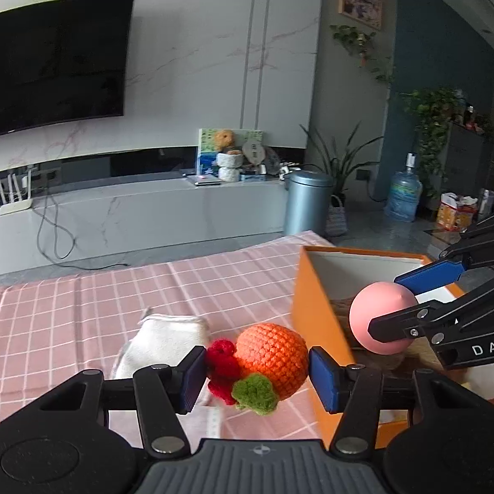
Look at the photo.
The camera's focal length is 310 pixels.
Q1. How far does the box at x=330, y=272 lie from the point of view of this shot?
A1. 45.5 cm

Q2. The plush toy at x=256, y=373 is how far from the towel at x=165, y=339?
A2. 27.2 cm

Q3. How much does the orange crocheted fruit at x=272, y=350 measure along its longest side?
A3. 3.8 cm

